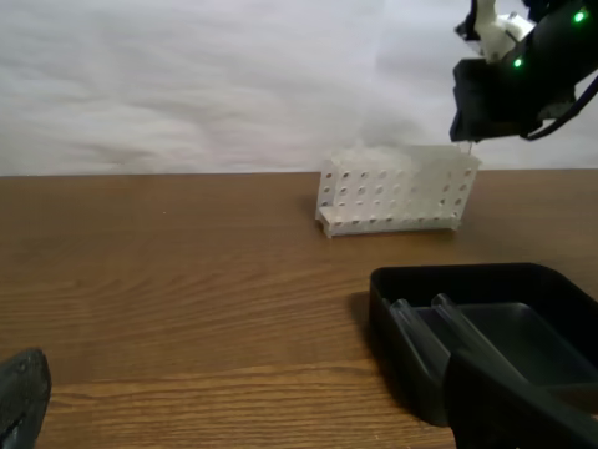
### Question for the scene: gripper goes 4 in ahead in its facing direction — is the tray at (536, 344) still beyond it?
yes

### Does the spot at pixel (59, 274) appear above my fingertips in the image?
yes

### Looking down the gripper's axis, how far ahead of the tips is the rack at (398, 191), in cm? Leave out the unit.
38.1

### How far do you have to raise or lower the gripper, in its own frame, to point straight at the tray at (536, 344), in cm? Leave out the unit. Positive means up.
-17.0

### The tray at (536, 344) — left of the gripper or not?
no

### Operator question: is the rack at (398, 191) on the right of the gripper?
yes

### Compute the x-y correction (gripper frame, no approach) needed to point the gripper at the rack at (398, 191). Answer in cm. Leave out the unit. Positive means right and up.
[17.2, -10.1]

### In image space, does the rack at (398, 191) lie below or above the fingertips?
above

